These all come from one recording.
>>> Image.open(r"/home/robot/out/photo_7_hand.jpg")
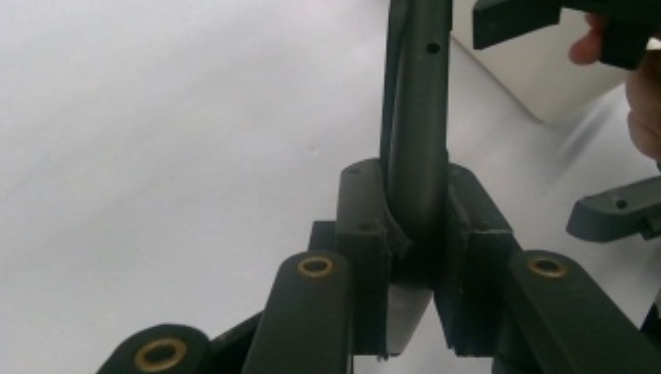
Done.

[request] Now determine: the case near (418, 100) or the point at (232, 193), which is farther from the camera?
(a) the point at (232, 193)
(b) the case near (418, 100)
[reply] a
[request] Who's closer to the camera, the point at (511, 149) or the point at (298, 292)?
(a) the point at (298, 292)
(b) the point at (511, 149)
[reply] a
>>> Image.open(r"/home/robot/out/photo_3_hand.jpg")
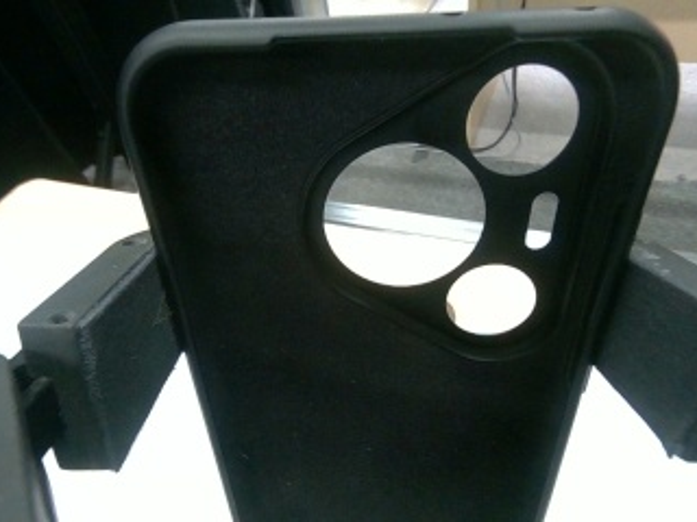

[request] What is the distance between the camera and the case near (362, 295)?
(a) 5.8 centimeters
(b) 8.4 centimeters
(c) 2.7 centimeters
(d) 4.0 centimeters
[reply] b
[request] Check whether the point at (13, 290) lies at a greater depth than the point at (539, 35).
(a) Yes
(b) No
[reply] a
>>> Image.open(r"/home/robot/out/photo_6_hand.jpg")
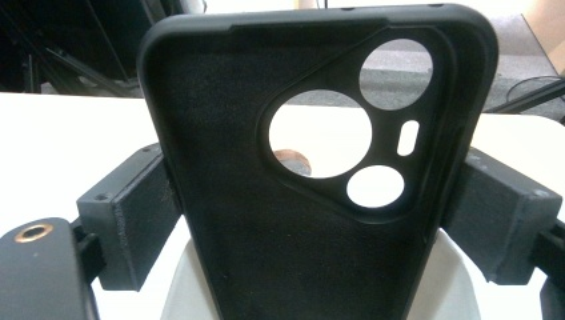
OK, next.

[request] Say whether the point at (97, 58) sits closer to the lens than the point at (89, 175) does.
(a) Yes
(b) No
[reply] b
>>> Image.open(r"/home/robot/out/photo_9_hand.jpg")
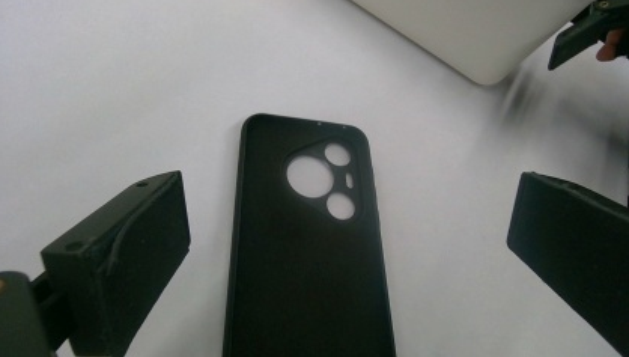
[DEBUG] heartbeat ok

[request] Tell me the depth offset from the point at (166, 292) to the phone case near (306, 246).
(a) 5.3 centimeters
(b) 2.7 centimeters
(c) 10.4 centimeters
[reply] b
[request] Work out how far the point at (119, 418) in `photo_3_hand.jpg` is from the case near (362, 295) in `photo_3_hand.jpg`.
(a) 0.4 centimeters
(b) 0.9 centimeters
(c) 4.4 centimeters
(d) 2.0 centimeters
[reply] c
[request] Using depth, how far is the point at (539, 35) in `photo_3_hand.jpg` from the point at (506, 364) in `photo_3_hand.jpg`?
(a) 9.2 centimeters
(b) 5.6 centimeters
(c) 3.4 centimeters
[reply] b
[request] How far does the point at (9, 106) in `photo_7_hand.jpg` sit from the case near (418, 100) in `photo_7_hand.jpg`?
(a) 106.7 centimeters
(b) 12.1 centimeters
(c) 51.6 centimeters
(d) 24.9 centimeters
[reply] d
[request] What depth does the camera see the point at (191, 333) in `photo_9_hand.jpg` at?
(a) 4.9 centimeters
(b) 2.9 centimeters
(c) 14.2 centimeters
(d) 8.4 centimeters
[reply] c
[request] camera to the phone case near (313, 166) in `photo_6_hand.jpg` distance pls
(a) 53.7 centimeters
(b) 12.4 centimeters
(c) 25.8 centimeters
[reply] c
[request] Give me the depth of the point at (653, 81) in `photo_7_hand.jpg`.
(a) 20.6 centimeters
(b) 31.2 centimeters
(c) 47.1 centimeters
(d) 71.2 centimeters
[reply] a
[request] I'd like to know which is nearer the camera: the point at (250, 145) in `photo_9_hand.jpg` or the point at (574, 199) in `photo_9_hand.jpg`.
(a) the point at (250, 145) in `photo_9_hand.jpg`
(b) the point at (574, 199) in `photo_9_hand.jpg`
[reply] b
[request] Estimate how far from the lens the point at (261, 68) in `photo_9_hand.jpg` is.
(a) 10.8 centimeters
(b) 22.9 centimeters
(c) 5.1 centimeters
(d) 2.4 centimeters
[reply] b
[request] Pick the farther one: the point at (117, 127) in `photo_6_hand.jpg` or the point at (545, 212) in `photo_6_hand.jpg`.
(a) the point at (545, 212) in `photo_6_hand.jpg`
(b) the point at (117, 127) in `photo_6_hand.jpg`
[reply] b
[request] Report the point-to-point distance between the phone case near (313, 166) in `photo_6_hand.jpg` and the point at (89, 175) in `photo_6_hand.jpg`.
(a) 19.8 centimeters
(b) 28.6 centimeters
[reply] a
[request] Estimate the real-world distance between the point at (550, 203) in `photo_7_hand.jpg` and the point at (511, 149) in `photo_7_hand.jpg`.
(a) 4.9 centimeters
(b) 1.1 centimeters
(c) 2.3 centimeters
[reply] a
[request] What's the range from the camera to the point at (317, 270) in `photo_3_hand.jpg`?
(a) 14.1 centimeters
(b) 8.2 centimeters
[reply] b
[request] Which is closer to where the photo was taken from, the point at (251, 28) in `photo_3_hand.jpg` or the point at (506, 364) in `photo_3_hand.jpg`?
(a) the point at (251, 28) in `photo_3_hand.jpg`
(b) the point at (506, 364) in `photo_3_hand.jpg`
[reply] a
